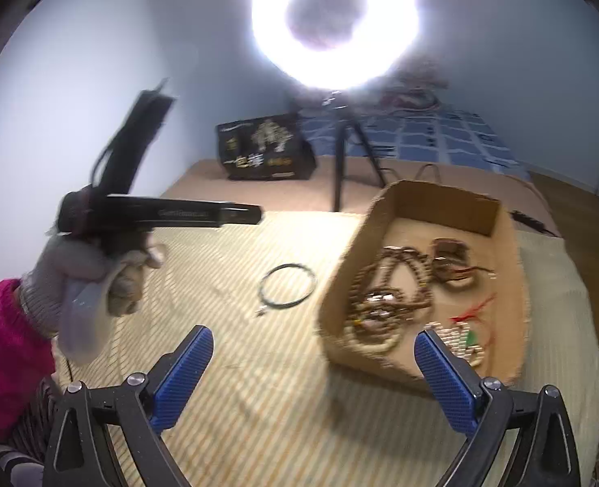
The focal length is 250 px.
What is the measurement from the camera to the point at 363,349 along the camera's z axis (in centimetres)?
20.7

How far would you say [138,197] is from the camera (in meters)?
0.134

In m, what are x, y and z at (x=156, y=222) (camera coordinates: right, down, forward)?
(-0.093, -0.014, 0.142)

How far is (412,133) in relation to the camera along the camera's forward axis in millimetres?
758

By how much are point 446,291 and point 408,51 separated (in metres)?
1.082

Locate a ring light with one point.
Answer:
(334, 26)

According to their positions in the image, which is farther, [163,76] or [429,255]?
[163,76]

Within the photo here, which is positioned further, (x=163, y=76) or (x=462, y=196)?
(x=163, y=76)

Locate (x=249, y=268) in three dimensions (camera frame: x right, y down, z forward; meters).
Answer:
(-0.069, 0.035, 0.341)

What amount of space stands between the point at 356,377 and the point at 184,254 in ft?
1.113

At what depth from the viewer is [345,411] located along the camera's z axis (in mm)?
175

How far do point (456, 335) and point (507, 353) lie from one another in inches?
2.26

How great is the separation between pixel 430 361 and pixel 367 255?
197 millimetres

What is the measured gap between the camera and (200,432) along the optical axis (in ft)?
0.572

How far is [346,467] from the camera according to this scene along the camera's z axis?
0.136 meters

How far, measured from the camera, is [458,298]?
0.229 metres

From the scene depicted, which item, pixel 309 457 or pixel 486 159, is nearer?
pixel 309 457

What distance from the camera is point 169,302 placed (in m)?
0.318
